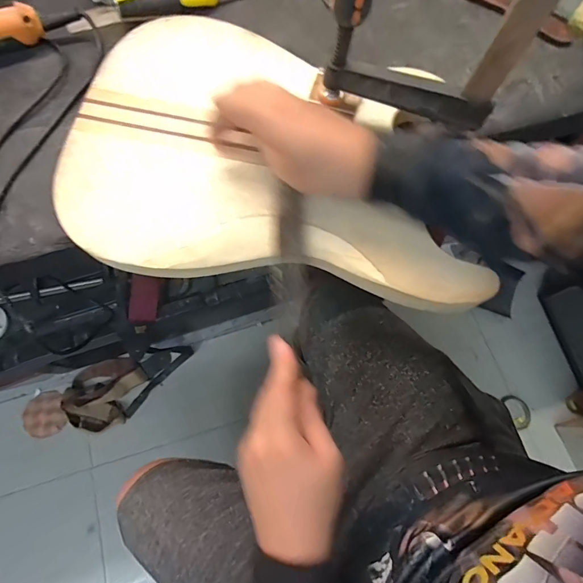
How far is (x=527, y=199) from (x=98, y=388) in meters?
1.12

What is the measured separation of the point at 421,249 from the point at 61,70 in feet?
1.58

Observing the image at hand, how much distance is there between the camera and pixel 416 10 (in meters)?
0.50

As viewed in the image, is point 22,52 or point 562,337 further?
point 562,337

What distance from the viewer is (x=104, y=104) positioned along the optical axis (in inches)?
15.60

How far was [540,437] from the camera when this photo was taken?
1.06m

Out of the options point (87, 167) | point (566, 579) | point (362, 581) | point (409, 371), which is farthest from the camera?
point (409, 371)

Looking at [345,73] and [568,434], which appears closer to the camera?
[345,73]

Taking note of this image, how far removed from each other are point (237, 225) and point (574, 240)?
0.936 feet

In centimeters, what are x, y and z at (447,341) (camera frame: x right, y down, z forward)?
(49.0, 15.8, 115.0)

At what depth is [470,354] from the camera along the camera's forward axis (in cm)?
114.6

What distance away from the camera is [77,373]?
1.08 metres

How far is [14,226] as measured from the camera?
394 mm

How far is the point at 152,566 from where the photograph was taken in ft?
1.59

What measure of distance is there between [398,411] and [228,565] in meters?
0.29

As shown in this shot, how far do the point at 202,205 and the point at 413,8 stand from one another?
41.4cm

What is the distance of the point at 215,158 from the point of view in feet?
1.24

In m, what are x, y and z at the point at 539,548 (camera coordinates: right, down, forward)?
(0.158, 0.163, 0.233)

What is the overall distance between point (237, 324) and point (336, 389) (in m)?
0.61

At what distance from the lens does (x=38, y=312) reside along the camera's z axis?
768 millimetres

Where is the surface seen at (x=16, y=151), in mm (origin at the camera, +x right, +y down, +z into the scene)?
(-314, -160, 418)

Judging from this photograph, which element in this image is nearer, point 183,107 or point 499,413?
point 183,107

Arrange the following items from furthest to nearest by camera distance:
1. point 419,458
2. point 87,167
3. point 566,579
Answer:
point 419,458
point 87,167
point 566,579
